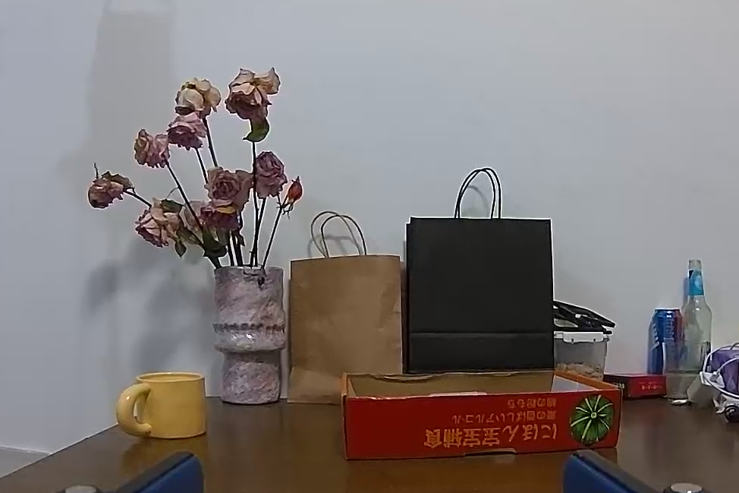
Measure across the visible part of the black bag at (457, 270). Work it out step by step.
True size: about 25.5 cm
Opposite edges: (406, 271), (552, 269)
Apparent size = sqrt((552 - 406)^2 + (271 - 269)^2) = 146 px
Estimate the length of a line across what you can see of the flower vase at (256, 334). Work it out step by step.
True size: about 12.0 cm
Opposite edges: (216, 336), (285, 333)
Apparent size = sqrt((285 - 216)^2 + (336 - 333)^2) = 69 px
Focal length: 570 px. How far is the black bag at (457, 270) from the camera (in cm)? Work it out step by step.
Distance from the camera = focal length * true size / apparent size = 570 * 25.5 / 146 = 99.6 cm
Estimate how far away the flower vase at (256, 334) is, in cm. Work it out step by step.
Distance from the camera = focal length * true size / apparent size = 570 * 12.0 / 69 = 99.1 cm
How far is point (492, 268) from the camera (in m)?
0.956
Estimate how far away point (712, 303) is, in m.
1.058
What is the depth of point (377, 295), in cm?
100.0
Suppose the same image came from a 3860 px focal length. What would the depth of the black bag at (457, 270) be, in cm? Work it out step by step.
Distance from the camera = focal length * true size / apparent size = 3860 * 25.5 / 146 = 674.2 cm
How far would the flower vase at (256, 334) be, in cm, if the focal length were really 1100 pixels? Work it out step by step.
Distance from the camera = focal length * true size / apparent size = 1100 * 12.0 / 69 = 191.3 cm
